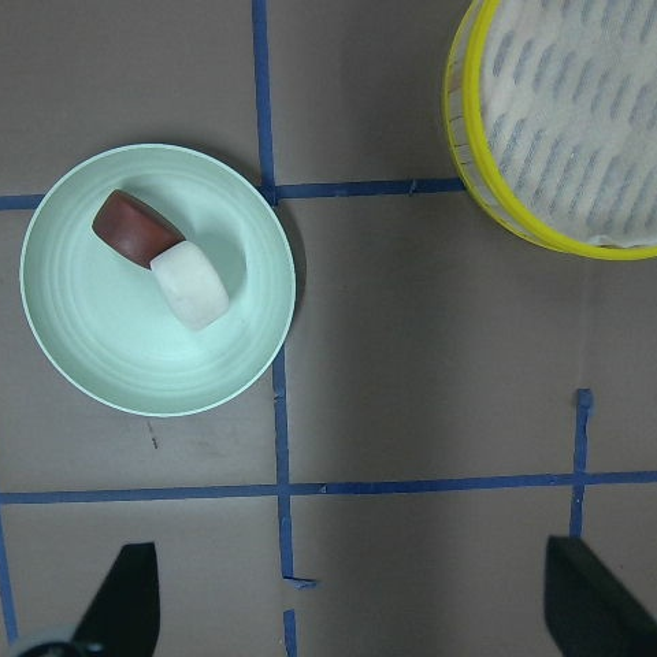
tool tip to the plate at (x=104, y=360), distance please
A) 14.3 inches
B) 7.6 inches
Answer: A) 14.3 inches
